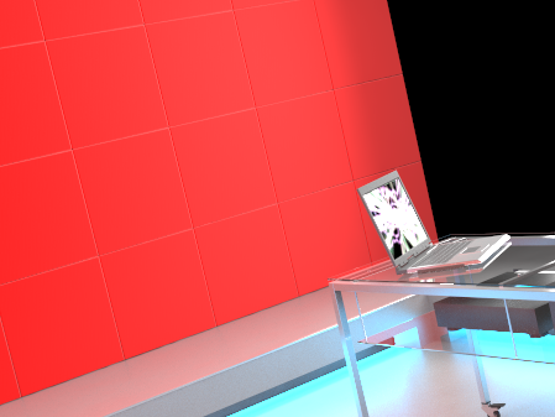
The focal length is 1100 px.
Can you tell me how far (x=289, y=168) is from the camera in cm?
569

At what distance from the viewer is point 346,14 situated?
5916mm

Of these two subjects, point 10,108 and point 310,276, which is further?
point 310,276

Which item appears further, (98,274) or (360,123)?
(360,123)

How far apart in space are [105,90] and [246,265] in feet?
3.65

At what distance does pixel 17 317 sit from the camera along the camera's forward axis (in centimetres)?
491

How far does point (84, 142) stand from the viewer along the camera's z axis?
510cm

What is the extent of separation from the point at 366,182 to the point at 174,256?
122cm

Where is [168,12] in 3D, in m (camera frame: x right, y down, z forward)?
(-0.52, -0.94, 5.35)

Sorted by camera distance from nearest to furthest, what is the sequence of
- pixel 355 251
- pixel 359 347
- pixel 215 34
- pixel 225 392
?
1. pixel 225 392
2. pixel 359 347
3. pixel 215 34
4. pixel 355 251

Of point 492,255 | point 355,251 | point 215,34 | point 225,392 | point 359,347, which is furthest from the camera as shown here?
point 355,251

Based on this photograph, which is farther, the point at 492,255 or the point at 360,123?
the point at 360,123

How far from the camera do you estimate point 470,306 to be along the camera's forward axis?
10.6 ft

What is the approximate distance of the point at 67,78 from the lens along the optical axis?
5063mm

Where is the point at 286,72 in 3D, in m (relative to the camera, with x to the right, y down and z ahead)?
(0.05, -0.71, 5.69)

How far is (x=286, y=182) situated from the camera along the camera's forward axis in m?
5.67

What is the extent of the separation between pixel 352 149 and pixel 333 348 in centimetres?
144

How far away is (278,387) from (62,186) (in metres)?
1.33

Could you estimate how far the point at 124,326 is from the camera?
5.17 m

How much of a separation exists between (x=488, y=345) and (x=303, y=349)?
1.74 metres

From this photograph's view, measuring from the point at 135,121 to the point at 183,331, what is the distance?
102 centimetres

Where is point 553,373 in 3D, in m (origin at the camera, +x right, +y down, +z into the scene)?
(1.08, 0.65, 4.25)

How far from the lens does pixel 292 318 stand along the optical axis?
520 centimetres
